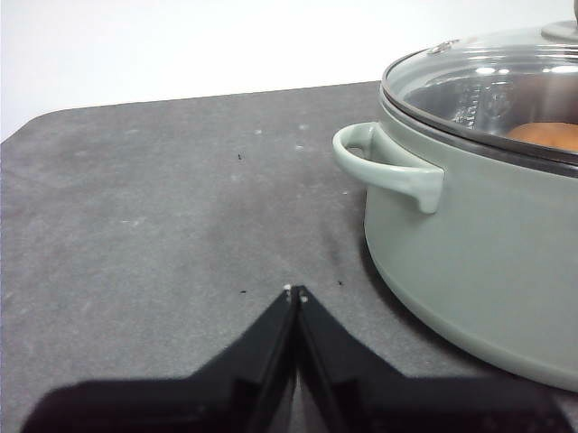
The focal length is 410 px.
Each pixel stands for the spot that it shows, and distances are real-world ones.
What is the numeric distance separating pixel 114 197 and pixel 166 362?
0.242 m

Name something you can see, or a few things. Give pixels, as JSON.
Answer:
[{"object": "lid", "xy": [506, 80]}]

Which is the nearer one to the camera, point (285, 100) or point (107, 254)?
point (107, 254)

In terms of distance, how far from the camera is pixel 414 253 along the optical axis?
228 mm

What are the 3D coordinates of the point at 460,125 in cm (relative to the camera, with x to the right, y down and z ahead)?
(7.4, -4.1, 18.5)

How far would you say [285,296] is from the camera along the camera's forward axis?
4.78 inches

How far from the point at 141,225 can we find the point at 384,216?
0.245 metres

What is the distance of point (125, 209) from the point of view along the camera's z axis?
16.42 inches

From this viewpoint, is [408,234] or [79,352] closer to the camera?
[408,234]

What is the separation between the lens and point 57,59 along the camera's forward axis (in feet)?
2.225

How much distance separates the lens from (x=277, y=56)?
71.5cm

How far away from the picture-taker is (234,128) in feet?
1.948

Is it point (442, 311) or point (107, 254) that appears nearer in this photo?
point (442, 311)

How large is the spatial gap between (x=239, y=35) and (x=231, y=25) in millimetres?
20

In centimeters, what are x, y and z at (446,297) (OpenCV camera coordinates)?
(7.9, 4.2, 21.7)

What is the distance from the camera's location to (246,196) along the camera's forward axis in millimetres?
427

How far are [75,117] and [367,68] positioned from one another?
507 millimetres

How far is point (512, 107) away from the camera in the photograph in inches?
12.22
